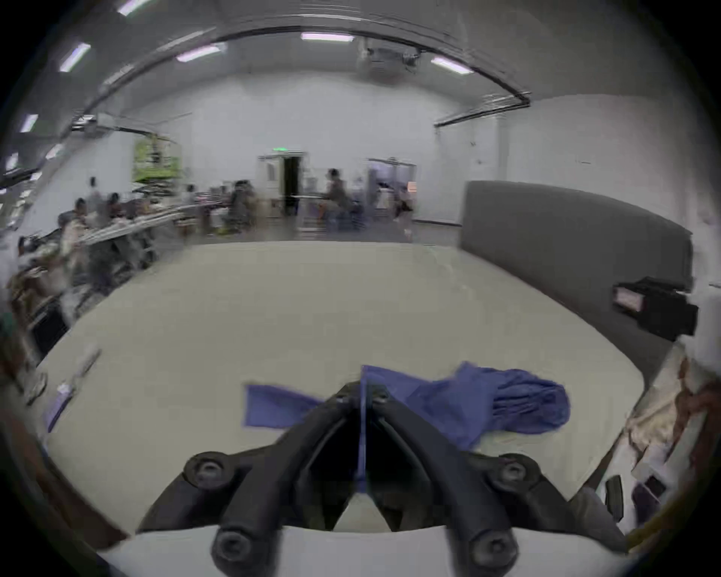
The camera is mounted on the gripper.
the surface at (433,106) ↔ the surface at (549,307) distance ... 831 cm
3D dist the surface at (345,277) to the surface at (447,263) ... 57 cm
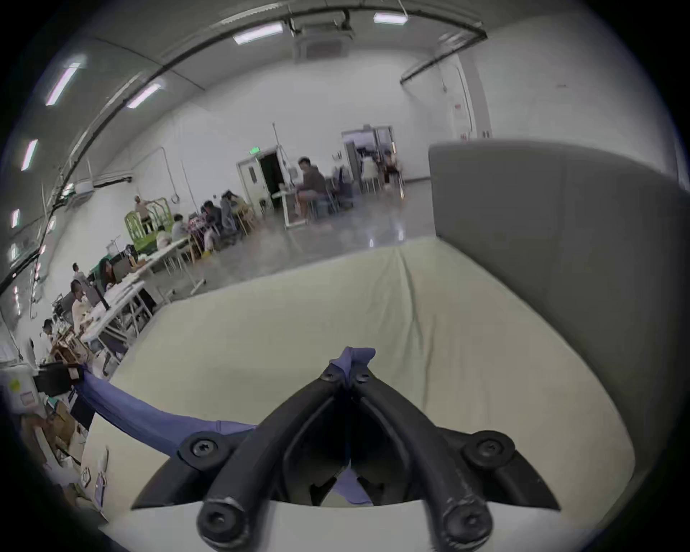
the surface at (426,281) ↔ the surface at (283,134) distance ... 654 cm
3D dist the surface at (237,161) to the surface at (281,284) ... 641 cm
